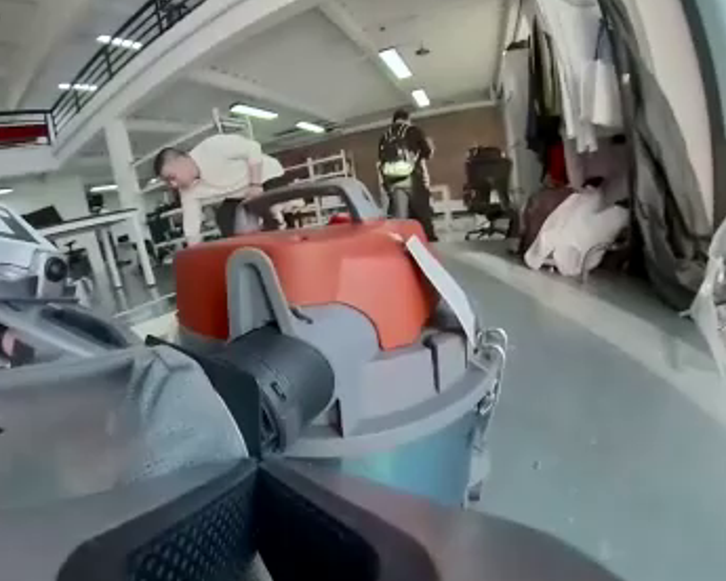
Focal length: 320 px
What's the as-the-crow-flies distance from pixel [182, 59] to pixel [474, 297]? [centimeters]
Going straight from pixel [182, 59] to pixel [474, 297] covers 449.8 cm.

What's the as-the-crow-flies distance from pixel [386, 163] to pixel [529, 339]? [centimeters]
Going straight from pixel [386, 163] to pixel [529, 339] covers 344.9 cm.

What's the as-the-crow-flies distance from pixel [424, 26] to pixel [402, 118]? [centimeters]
Going straight from pixel [424, 26] to pixel [402, 118] covers 177.7 cm.

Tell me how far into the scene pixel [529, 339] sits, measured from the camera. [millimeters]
The distance between the lens and pixel [529, 339] is 1043 mm.

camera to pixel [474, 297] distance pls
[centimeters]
Pixel [474, 297] sits 148.1 cm from the camera.

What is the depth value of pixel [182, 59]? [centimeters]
Relative to the camera, pixel [182, 59] sits at a depth of 319.8 cm.

